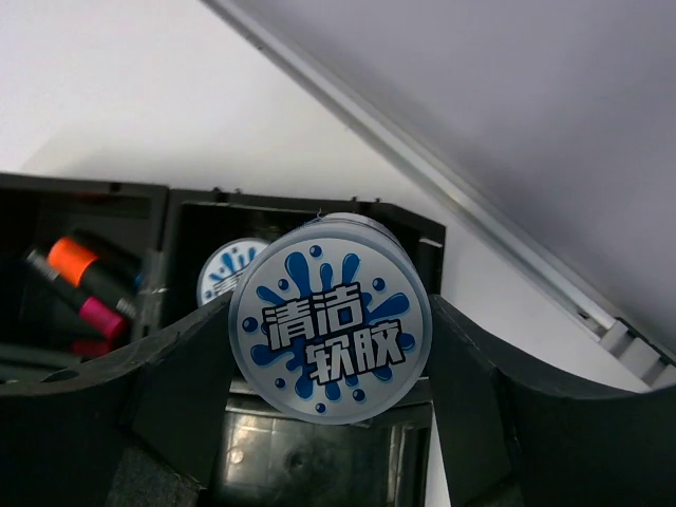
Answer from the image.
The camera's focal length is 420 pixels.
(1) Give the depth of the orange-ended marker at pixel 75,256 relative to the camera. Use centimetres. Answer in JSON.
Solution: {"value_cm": 30.4}
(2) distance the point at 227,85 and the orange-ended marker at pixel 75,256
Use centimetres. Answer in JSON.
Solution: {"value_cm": 18.4}
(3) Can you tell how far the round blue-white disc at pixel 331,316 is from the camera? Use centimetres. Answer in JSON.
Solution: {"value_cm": 11.4}
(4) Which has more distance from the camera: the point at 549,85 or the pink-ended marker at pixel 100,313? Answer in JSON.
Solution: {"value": "pink-ended marker at pixel 100,313"}
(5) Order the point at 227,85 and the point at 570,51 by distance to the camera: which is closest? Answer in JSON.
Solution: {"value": "point at 570,51"}
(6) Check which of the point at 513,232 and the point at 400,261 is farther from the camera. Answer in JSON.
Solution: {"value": "point at 513,232"}
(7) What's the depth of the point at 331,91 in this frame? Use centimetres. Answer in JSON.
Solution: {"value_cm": 36.3}
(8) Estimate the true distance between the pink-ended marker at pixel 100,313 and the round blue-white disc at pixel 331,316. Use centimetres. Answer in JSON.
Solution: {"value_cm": 26.8}
